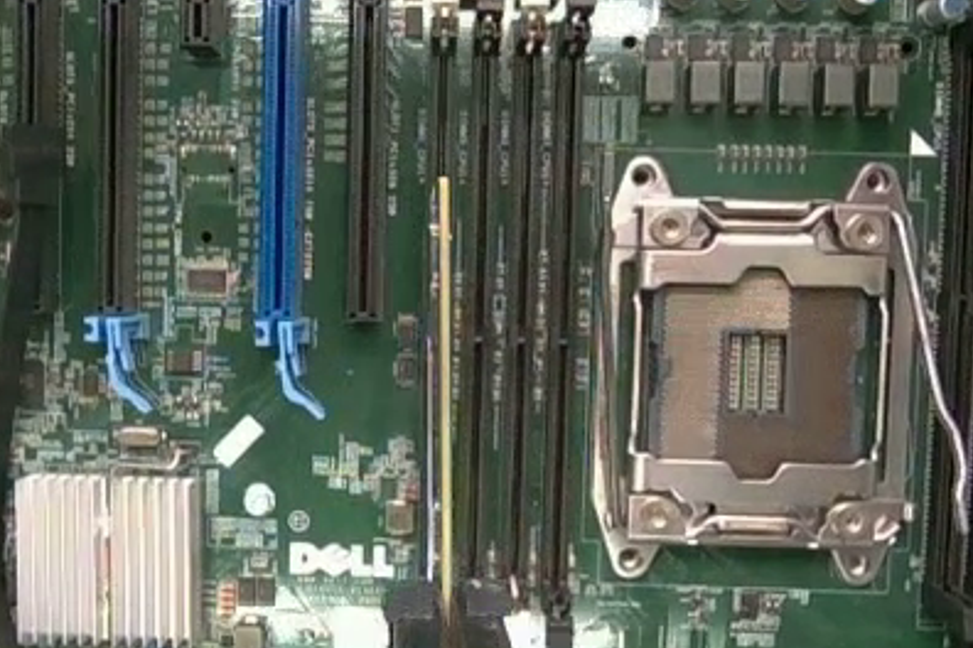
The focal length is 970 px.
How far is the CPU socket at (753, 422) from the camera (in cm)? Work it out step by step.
Actual size ~ 8.3 cm
Edges: (750, 545), (761, 201)
Size in the image = sqrt((761 - 750)**2 + (545 - 201)**2) = 344 px
Depth = focal length * actual size / size in the image = 970 * 8.3 / 344 = 23.4 cm
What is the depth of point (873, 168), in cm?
23.0
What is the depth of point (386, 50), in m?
0.232
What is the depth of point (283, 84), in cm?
23.3
